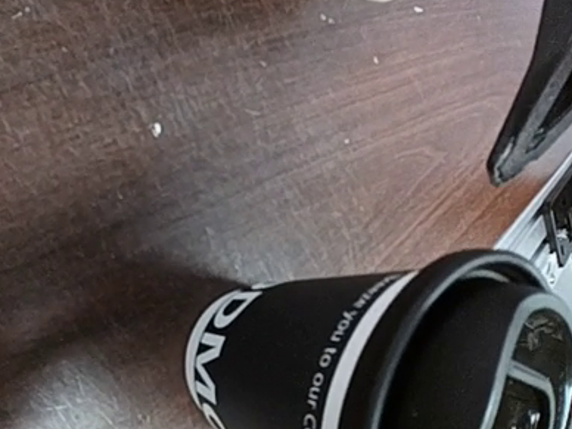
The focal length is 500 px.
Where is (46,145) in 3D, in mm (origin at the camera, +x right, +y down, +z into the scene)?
(-82, -25, 156)

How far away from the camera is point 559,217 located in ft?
1.441

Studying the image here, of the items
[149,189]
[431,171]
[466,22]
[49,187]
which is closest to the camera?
[49,187]

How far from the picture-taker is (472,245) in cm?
33.2

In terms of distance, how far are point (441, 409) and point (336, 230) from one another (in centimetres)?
15.7

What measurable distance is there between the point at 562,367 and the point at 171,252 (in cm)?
14.0

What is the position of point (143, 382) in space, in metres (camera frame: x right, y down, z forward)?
(-0.053, 0.062, 0.171)

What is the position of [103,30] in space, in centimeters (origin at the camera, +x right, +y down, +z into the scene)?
(-6.9, -7.1, 17.3)

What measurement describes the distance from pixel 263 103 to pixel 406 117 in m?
0.110

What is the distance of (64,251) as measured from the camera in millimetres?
158

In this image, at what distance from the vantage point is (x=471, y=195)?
0.336 metres

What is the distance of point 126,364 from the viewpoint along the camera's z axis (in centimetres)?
16.8

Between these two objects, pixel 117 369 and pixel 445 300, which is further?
pixel 117 369

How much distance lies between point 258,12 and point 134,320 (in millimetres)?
151

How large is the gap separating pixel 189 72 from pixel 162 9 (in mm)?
30

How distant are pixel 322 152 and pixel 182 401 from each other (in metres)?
0.133

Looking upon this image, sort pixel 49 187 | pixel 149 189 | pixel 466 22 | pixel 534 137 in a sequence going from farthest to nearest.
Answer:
1. pixel 466 22
2. pixel 149 189
3. pixel 49 187
4. pixel 534 137

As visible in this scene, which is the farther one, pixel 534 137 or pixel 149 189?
pixel 149 189

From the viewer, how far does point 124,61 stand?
7.00 inches

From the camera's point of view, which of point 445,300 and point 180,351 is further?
point 180,351

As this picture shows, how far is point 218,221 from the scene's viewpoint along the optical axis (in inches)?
7.86

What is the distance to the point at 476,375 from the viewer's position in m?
0.091

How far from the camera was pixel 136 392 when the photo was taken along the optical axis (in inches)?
6.64
